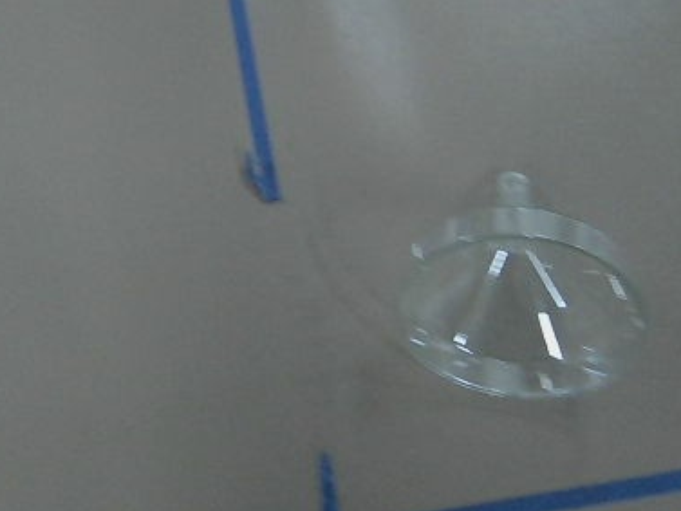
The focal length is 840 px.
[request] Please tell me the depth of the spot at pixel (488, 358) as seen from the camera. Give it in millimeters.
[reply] Approx. 444 mm
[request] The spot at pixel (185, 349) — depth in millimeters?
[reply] Approx. 452 mm
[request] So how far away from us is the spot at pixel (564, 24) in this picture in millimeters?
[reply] Approx. 480 mm
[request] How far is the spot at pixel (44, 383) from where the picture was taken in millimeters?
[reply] Approx. 457 mm
